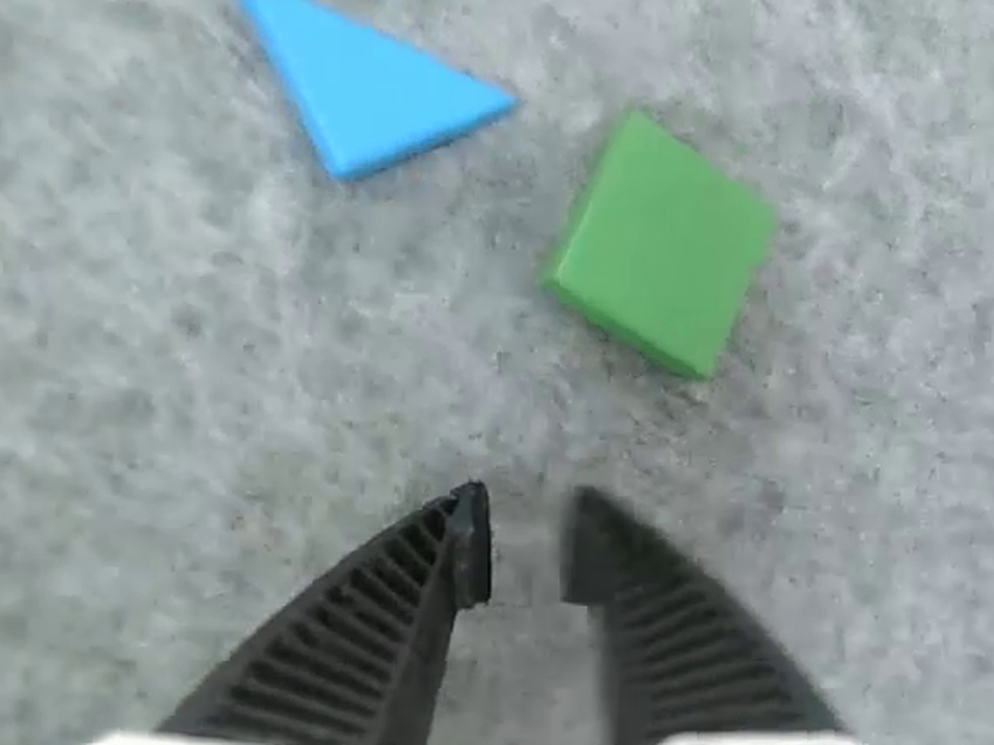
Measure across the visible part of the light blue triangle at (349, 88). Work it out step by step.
Real span ~ 2.3 cm
Endpoints: (318, 156), (377, 31)
Span in pixels = sqrt((377 - 318)**2 + (156 - 31)**2) = 138 px
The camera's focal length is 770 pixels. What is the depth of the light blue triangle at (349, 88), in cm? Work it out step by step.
Depth = focal length * real span / span in pixels = 770 * 2.3 / 138 = 12.8 cm
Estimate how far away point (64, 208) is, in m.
0.118
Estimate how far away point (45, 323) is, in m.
0.117
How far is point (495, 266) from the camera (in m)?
0.140
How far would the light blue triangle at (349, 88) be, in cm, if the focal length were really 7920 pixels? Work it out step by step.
Depth = focal length * real span / span in pixels = 7920 * 2.3 / 138 = 132.0 cm
